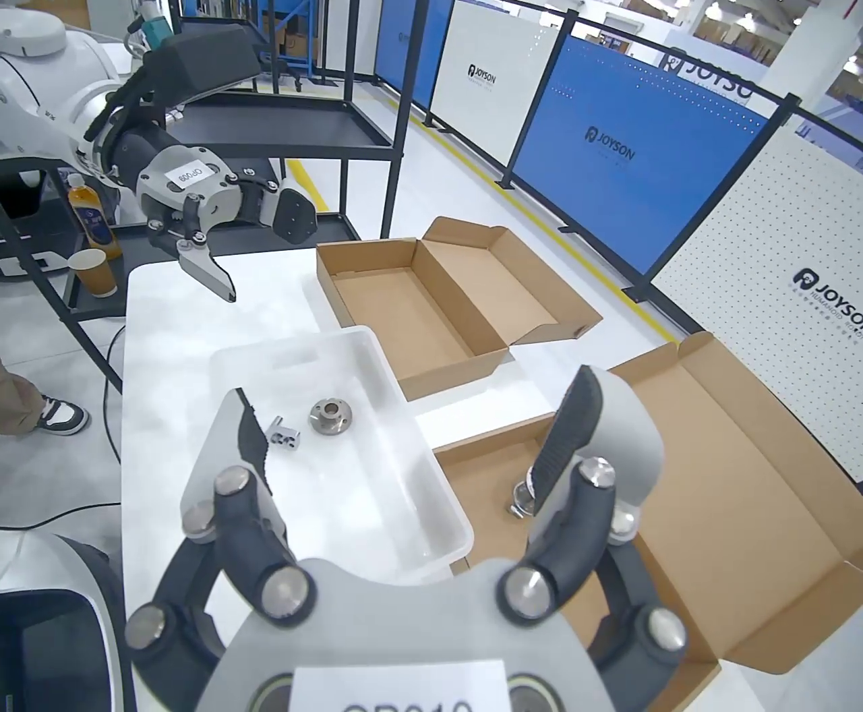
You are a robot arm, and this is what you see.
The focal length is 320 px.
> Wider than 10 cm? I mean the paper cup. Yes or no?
No.
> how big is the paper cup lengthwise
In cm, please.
Measured end to end, the paper cup is approximately 11.4 cm.
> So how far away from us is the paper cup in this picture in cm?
The picture puts the paper cup at a depth of 69.5 cm.
